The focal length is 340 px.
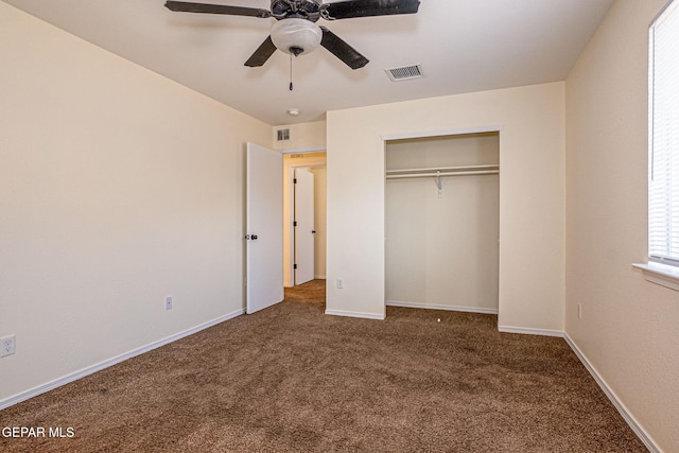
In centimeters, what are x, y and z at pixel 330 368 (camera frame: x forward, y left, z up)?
(265, 7, -111)

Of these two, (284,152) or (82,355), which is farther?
(284,152)

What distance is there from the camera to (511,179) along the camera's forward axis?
11.4 ft

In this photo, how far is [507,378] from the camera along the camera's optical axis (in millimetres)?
2463

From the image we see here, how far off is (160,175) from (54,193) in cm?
90

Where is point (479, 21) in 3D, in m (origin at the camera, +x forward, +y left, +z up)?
(2.32, -0.96, 1.41)

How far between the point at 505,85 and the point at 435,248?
6.79 feet

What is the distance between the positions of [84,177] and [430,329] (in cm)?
342

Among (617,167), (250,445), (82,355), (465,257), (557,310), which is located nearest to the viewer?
(250,445)

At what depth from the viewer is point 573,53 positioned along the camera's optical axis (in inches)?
109

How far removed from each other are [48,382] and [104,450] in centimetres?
102

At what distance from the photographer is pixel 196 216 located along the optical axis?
3586mm

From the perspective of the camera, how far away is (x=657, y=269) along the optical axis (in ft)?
5.23

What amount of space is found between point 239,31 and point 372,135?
1.99 m

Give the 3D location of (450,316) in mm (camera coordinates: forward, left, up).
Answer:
(4109, -1348, -1097)

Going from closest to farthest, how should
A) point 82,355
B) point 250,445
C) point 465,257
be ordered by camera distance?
1. point 250,445
2. point 82,355
3. point 465,257

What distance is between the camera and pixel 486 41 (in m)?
2.59

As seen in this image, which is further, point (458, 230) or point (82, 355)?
point (458, 230)

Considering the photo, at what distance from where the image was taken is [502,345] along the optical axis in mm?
3135

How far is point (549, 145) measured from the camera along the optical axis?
335cm

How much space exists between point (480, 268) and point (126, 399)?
3.84 metres

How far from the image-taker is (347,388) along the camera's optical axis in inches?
91.4

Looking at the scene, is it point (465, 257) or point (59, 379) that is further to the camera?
point (465, 257)
